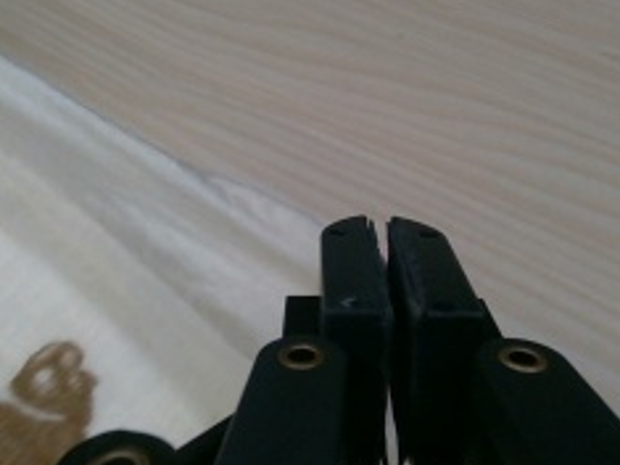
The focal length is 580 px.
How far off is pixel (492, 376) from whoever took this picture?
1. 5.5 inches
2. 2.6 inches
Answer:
2.
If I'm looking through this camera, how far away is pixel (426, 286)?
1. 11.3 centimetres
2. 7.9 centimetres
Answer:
2.
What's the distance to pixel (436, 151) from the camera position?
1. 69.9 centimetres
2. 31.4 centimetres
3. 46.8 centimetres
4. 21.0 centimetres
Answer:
4.
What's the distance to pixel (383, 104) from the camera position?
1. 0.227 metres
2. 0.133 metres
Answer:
1.
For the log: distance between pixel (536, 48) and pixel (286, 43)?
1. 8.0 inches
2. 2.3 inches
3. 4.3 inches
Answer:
3.
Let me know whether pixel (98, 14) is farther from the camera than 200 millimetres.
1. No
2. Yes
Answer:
2.
